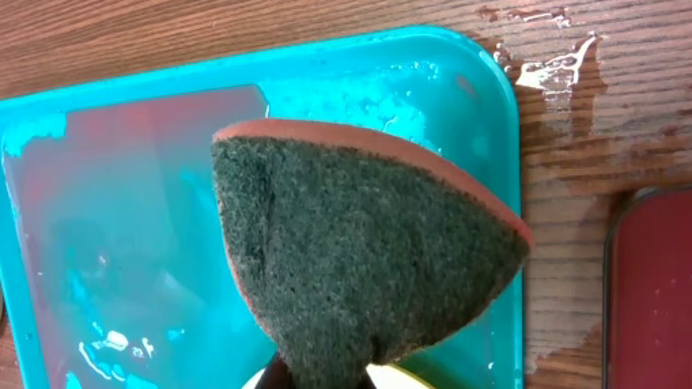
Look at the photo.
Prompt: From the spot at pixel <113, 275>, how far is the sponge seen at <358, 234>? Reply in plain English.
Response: Measured in 3D, the distance from the spot at pixel <113, 275> to the sponge seen at <358, 234> is 31.9 cm.

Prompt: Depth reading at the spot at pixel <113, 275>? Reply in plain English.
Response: From the viewpoint of this photo, the spot at pixel <113, 275> is 32.8 cm away.

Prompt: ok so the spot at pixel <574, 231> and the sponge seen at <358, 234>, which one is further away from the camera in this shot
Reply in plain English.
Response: Between the sponge seen at <358, 234> and the spot at pixel <574, 231>, the one that lies farther from the camera is the spot at pixel <574, 231>.

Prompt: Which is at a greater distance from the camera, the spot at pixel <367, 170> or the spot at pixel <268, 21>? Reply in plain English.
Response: Depth comparison of the spot at pixel <367, 170> and the spot at pixel <268, 21>: the farther is the spot at pixel <268, 21>.

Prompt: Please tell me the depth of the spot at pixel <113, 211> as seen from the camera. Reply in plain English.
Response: In camera coordinates, the spot at pixel <113, 211> has a depth of 31.6 cm.

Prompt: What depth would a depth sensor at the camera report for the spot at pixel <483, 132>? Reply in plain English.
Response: The spot at pixel <483, 132> lies at roughly 21.7 cm from the camera.

